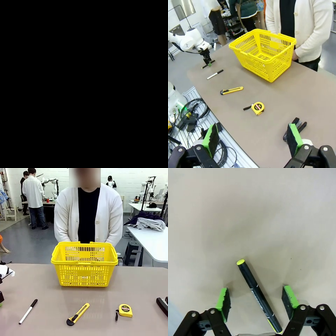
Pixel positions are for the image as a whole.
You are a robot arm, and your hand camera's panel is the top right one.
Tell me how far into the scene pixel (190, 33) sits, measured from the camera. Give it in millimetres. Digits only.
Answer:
778
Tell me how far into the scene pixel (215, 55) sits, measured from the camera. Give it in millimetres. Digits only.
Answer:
1115
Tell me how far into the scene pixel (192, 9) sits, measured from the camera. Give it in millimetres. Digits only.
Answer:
3233
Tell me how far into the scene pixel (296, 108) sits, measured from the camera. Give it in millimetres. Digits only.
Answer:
578
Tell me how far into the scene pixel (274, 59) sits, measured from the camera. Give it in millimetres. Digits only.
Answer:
573
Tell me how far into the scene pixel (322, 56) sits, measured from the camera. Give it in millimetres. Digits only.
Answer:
2116
